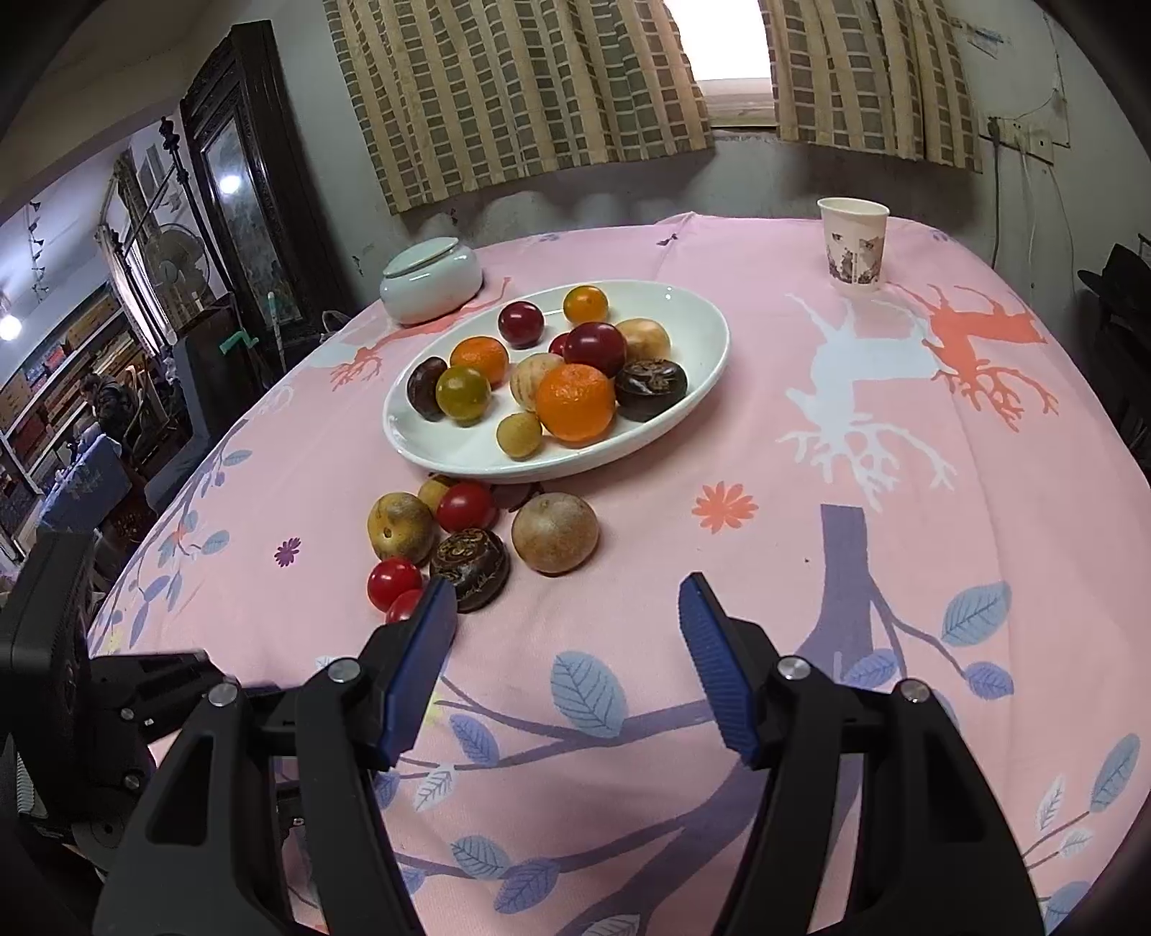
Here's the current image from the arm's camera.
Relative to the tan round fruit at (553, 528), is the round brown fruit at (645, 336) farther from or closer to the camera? farther
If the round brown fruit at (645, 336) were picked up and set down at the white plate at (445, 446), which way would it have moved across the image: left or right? left
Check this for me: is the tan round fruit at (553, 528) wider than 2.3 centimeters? yes
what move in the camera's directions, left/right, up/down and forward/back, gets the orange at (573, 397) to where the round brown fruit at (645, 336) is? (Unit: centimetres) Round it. right by 5 centimeters / up by 5 centimeters / forward by 4 centimeters
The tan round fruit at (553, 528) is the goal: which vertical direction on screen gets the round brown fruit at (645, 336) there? down
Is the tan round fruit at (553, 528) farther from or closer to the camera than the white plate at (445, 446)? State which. closer
